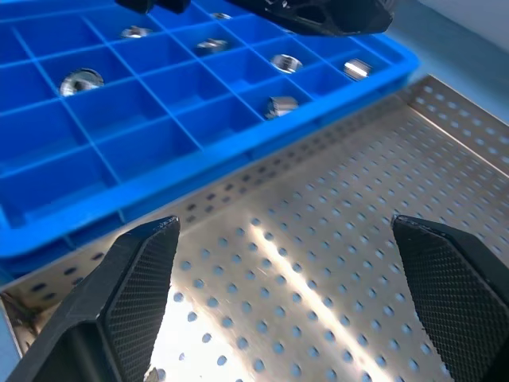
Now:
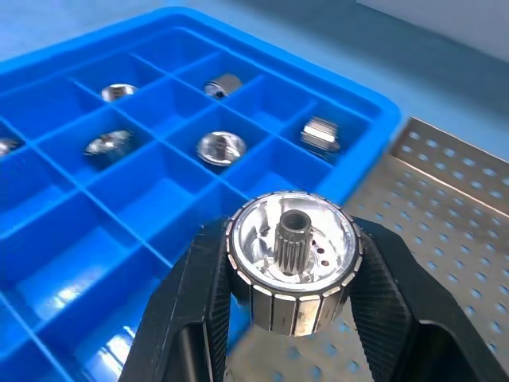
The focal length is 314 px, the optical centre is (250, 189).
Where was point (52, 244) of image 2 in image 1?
[172, 90]
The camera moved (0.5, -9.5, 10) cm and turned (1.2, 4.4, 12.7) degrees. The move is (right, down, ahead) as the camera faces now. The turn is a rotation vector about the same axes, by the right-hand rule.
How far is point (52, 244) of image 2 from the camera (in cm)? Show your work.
Same point in image 1: (172, 90)
Lens distortion: small
Without the rotation = (172, 90) rotated by (-1.2, -4.4, -12.7) degrees = (127, 117)
Parallax in y = 117 - 244 = -127 px
Pixels from centre = 117 - 189 = -72 px
Depth = (focal length * move down - pixels from centre * move ahead) / parallax = (314 * (-9.5) - (-72) * 10) / (-127) = (-2983 - (-720)) / (-127) = -2263 / (-127) = 17.8 cm
